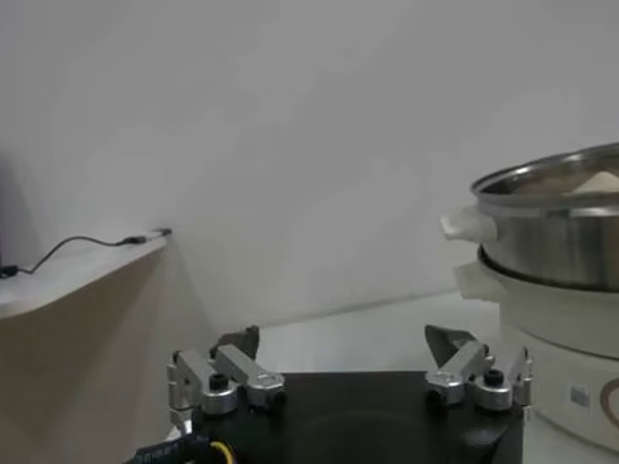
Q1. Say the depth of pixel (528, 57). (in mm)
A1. ~644 mm

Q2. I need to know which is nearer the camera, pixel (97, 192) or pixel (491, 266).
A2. pixel (491, 266)

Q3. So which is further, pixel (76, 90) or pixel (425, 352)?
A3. pixel (76, 90)

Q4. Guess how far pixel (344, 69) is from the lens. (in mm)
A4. ~686 mm

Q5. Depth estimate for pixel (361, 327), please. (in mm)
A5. ~680 mm

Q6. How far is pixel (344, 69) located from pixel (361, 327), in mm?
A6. ~426 mm

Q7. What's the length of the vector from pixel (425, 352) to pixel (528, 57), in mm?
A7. ~488 mm

